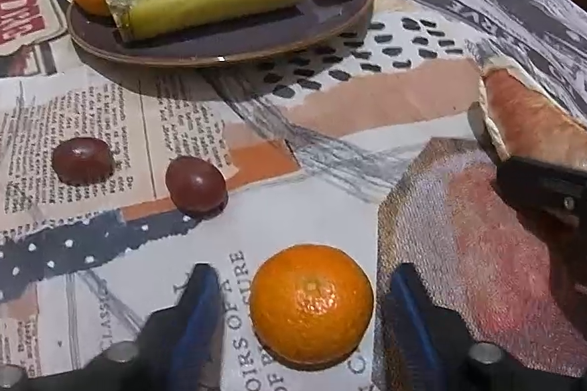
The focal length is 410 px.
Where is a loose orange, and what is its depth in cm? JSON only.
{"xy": [311, 304], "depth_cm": 10.7}
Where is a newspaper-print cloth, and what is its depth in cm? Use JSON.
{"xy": [92, 113], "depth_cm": 18.0}
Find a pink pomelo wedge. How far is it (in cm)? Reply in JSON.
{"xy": [561, 133], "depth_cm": 15.3}
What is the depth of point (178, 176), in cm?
15.0
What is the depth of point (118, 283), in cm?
13.3
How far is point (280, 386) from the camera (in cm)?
11.7
